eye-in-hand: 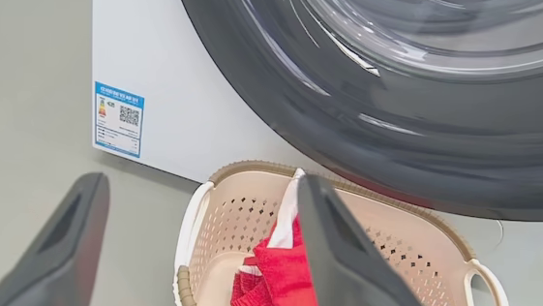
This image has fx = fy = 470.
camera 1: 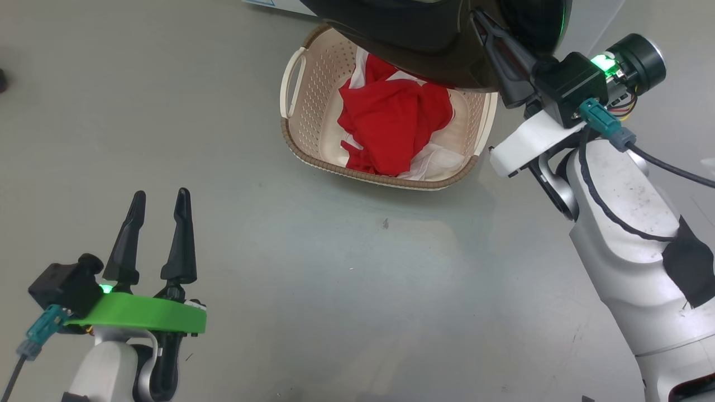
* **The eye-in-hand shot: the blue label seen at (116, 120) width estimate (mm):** 63
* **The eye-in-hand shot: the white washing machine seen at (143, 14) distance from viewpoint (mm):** 479
